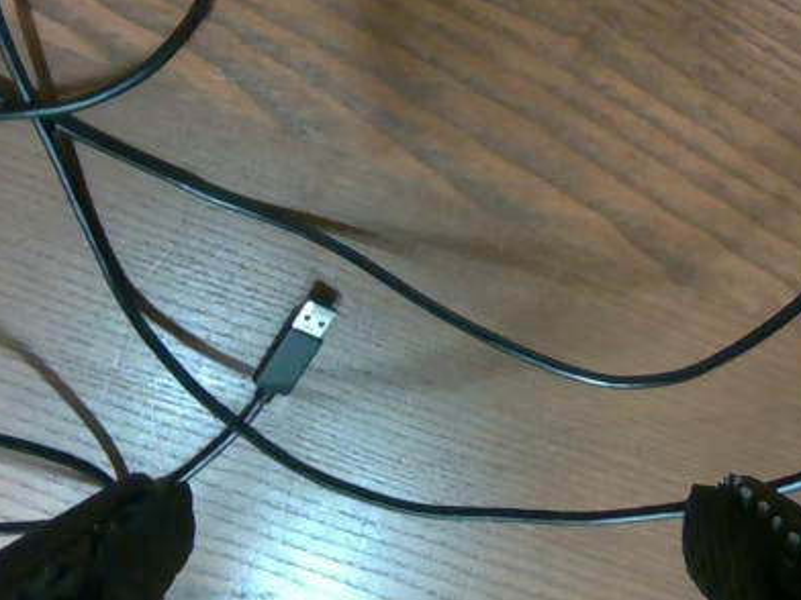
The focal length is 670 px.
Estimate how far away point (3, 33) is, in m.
0.217
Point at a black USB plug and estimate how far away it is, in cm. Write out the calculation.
Pixel: (299, 341)
Edges: (267, 392), (329, 289)
Size in pixels = √((329 − 267)² + (392 − 289)²) = 120 px
Physical size ≈ 4.6 cm
Depth = focal length × physical size / size in pixels = 670 × 4.6 / 120 = 25.7 cm
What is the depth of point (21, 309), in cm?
23.8
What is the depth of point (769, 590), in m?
0.083
